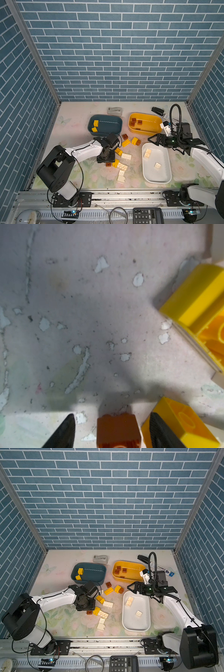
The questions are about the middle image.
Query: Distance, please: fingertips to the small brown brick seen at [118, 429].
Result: 0.9 cm
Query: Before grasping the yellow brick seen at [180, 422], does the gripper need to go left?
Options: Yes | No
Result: No
